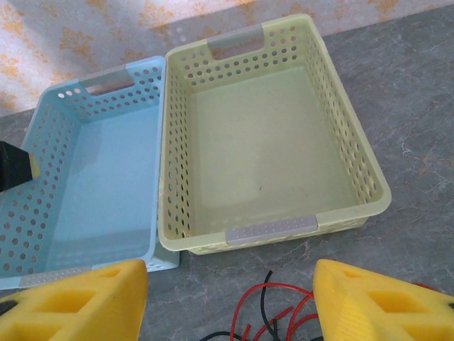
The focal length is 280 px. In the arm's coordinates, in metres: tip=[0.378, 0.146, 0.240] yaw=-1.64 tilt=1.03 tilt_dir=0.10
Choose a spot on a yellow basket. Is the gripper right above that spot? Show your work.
Yellow basket: pixel (268, 161)
Where the gripper would land: (288, 315)
Offset right in the picture ≈ -0.007 m
Offset up in the picture ≈ 0.179 m
Picture right, in the arm's axes = (cos(yaw), sin(yaw)) = (cos(-1.64), sin(-1.64)) = (-0.069, -0.998)
Picture up, in the arm's axes = (-sin(yaw), cos(yaw)) = (0.998, -0.069)
Move = offset right · picture right + offset up · picture up = -0.007 · (-0.069, -0.998) + 0.179 · (0.998, -0.069) = (0.179, -0.005) m
Target = tip + move = (0.378, 0.146) + (0.179, -0.005) = (0.557, 0.141) m
Length of the move = √(0.179² + (-0.005)²) = 0.179 m
Lined up (within 0.02 m)? 0.179 ≥ 0.02, so no
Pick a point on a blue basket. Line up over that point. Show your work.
Blue basket: pixel (87, 214)
Where the gripper would land: (288, 315)
Offset right in the picture ≈ -0.266 m
Offset up in the picture ≈ 0.128 m
Picture right, in the arm's axes = (cos(yaw), sin(yaw)) = (cos(-1.64), sin(-1.64)) = (-0.069, -0.998)
Picture up, in the arm's axes = (-sin(yaw), cos(yaw)) = (0.998, -0.069)
Move = offset right · picture right + offset up · picture up = -0.266 · (-0.069, -0.998) + 0.128 · (0.998, -0.069) = (0.146, 0.257) m
Target = tip + move = (0.378, 0.146) + (0.146, 0.257) = (0.524, 0.403) m
Length of the move = √(0.146² + 0.257²) = 0.296 m
Lined up to begin with (within 0.02 m)? 0.296 ≥ 0.02, so no
